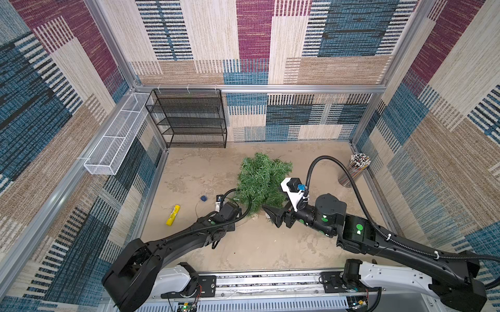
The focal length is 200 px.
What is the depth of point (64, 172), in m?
0.600
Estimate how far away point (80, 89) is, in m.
0.664
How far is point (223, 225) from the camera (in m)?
0.667
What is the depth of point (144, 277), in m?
0.410
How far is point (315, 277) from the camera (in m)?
0.794
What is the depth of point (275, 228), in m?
0.582
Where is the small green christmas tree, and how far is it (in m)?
(260, 176), 0.641 m
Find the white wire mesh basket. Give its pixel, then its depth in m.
(105, 159), 0.709 m
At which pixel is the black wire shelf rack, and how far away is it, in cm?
(184, 118), 113.1 cm
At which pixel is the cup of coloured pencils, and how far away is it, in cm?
(357, 163), 89.7 cm
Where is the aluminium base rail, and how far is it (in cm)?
(231, 292), 73.9 cm
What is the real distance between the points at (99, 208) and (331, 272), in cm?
92.1
